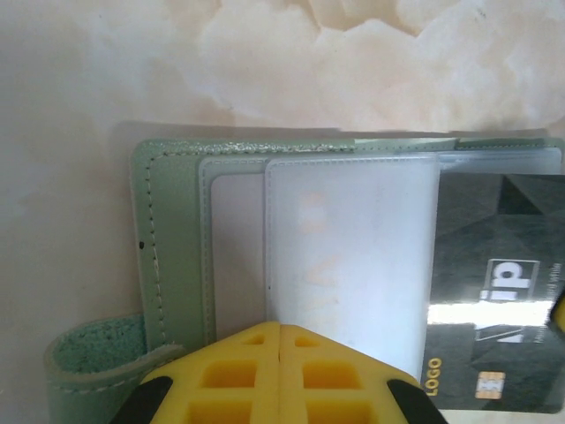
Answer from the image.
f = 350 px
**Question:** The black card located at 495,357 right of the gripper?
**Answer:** yes

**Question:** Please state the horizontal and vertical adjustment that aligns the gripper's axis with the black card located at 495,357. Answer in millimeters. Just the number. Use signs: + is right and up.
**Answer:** 73, -22

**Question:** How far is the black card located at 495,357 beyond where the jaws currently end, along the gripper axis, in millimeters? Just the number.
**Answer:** 15

